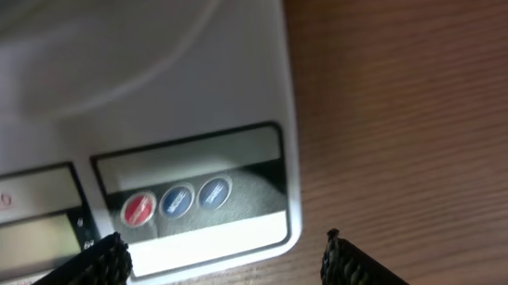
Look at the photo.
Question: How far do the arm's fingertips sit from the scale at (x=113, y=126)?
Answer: I'd put it at 0.056 m.

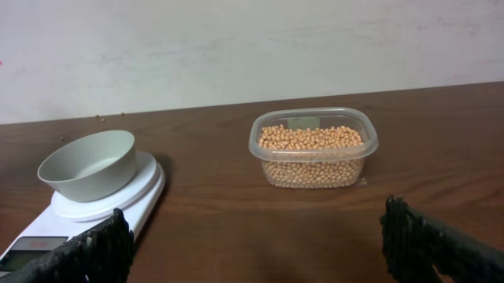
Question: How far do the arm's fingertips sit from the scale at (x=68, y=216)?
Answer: I'd put it at 0.314 m.

